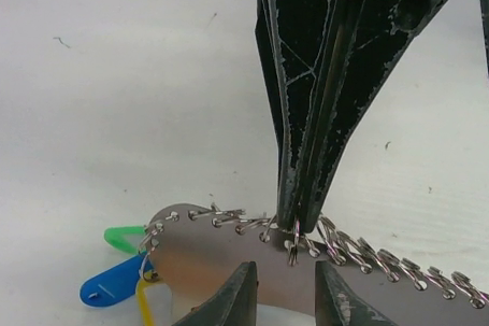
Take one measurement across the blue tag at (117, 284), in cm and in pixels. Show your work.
Actual size: about 1.7 cm
Edge pixels: (109, 269), (125, 299)
Apparent size = sqrt((125 - 109)^2 + (299 - 269)^2) = 34 px
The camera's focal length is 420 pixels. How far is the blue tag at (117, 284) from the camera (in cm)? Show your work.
Depth = focal length * actual size / apparent size = 420 * 1.7 / 34 = 21.0 cm
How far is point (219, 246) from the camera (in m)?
0.164
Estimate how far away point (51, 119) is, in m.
0.265
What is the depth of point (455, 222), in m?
0.242
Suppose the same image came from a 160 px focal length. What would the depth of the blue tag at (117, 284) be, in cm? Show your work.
Depth = focal length * actual size / apparent size = 160 * 1.7 / 34 = 8.0 cm
